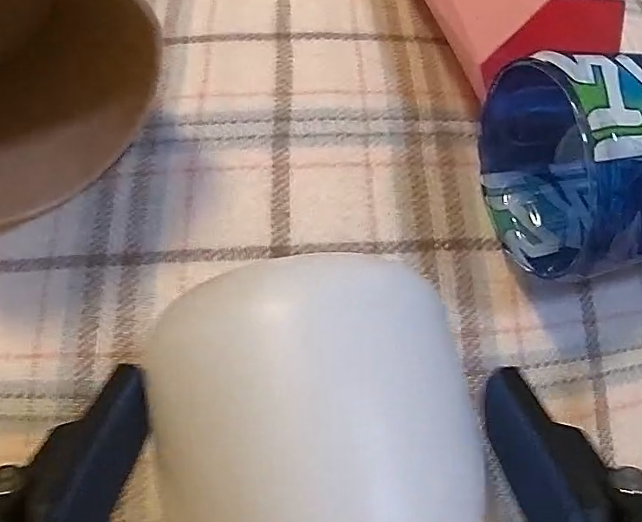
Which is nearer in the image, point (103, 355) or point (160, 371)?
point (160, 371)

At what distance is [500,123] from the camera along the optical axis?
0.164 metres

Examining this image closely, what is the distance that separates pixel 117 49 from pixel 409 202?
10.9 cm

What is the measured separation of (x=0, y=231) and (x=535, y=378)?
18.2 centimetres

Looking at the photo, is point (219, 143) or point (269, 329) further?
point (219, 143)

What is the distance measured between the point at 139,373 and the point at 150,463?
0.046 m

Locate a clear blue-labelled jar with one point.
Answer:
[640, 161]

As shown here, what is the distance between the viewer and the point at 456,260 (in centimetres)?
16.9

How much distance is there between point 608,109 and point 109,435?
13.2 cm

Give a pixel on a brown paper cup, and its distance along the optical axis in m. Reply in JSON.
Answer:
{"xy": [16, 75], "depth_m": 0.176}

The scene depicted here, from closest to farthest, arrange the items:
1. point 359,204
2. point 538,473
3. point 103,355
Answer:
point 538,473 → point 103,355 → point 359,204

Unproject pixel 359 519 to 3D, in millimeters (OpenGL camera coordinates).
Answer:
(6, -43, -81)

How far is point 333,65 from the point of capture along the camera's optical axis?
0.640 ft

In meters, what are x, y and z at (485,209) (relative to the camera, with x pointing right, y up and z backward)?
(0.057, 0.017, -0.177)

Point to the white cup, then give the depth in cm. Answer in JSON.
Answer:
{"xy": [337, 473], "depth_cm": 8.5}

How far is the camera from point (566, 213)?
165mm

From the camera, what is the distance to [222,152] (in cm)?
17.6

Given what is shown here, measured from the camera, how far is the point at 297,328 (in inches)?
3.77

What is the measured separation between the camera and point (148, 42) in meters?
0.143

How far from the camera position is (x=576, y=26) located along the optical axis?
0.144m
